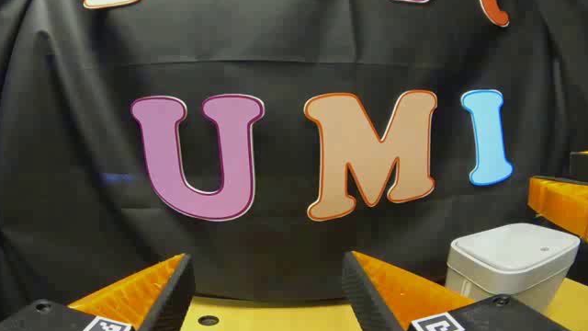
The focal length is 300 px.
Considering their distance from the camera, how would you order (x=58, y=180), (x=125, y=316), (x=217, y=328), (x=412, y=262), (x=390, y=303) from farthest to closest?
(x=412, y=262)
(x=217, y=328)
(x=58, y=180)
(x=390, y=303)
(x=125, y=316)

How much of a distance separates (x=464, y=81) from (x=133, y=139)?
822 mm

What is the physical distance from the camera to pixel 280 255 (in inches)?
24.93

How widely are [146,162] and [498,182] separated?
89.3 centimetres

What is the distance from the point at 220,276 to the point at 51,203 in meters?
0.426

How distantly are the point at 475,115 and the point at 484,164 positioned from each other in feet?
0.483

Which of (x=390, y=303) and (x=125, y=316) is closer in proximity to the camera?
(x=125, y=316)

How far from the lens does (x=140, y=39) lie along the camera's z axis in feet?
1.760

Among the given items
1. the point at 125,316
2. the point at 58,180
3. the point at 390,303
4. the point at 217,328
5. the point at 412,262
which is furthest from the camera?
the point at 412,262

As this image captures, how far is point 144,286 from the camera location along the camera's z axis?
0.112 m

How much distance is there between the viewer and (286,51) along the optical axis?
0.578 metres

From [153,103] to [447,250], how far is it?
0.780m

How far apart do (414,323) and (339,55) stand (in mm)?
615

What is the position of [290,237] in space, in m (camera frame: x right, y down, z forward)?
(-0.005, 0.180, 0.627)

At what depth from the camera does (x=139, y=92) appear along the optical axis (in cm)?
55.0

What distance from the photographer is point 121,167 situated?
0.562m

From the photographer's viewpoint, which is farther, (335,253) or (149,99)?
(335,253)

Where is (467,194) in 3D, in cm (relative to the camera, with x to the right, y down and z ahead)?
(44.4, 9.8, 66.1)

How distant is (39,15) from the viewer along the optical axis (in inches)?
17.57

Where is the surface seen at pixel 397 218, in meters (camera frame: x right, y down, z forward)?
(0.243, 0.146, 0.655)

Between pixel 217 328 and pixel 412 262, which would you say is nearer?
pixel 217 328

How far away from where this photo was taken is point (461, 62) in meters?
0.646

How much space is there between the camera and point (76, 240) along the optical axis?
50.6 centimetres
